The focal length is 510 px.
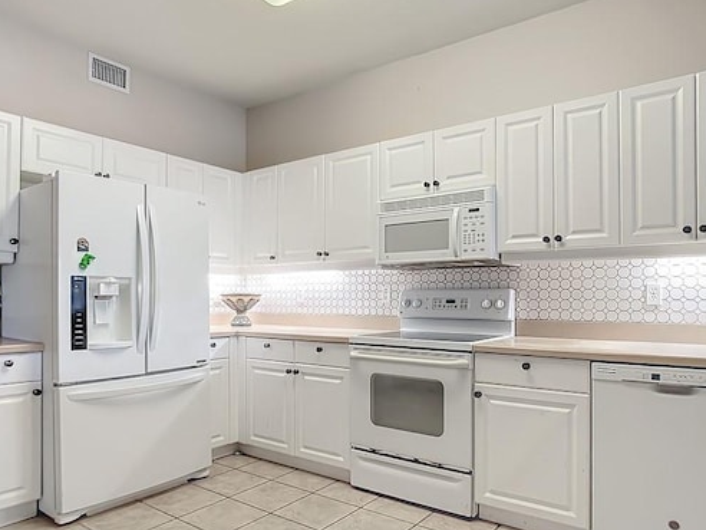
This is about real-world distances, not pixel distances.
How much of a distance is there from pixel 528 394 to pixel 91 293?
7.43 feet

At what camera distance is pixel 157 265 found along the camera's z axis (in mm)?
2947

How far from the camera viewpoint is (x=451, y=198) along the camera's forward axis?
119 inches

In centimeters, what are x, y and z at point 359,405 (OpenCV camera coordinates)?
(4, 83, 301)

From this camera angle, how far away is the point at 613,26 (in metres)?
2.91

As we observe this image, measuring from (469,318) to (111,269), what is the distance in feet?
6.83

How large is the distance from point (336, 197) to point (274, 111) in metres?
1.37

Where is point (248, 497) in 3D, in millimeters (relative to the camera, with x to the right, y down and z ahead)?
(-594, 1330, 2879)

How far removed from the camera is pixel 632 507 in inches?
84.0

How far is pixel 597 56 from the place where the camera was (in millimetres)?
2950

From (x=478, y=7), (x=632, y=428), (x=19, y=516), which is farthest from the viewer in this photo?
(x=478, y=7)

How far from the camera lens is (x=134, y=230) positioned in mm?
2878

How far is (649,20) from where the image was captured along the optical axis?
9.19 feet

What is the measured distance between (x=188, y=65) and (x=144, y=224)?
1532mm

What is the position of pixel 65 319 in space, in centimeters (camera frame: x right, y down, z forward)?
(-144, 28, 257)

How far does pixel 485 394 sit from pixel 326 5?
2.34 meters

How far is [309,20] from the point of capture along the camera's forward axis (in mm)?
3217

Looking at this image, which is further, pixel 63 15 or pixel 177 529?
pixel 63 15

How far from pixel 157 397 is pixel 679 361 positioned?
263 centimetres

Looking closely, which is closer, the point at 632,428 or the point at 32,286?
the point at 632,428

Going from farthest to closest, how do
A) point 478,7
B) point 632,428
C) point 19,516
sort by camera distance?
point 478,7 > point 19,516 > point 632,428

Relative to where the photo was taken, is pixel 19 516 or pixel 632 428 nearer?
pixel 632 428

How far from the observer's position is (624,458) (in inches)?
85.1
